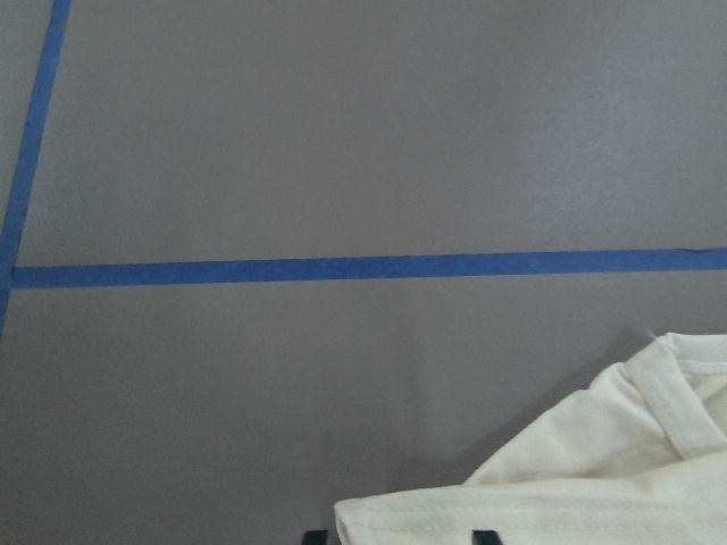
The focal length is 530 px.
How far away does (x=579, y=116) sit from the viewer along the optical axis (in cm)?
25.2

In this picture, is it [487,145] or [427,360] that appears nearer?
[427,360]

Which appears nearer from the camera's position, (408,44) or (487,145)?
(487,145)

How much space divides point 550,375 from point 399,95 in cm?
14.8

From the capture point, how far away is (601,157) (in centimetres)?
24.5

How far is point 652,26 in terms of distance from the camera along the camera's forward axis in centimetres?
26.8

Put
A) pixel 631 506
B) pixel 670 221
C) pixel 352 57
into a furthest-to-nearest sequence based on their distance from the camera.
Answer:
pixel 352 57 → pixel 670 221 → pixel 631 506

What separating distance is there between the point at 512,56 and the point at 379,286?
0.138 meters

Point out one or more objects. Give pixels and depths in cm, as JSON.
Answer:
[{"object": "blue tape grid", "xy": [341, 269], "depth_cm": 23.2}, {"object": "T-shirt", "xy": [590, 495], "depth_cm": 19.2}]

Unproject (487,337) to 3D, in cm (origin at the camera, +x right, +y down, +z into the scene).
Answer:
(5.2, 2.6, 22.1)

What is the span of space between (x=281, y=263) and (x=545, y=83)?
0.156m

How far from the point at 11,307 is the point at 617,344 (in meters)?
0.259

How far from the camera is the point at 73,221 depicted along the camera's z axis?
0.800 feet

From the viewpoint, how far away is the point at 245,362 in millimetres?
220

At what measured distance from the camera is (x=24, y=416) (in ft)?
0.705

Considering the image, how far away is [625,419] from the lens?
7.90 inches

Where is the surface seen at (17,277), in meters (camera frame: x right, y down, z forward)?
(-0.154, 0.001, 0.234)

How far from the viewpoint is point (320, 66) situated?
0.267 m
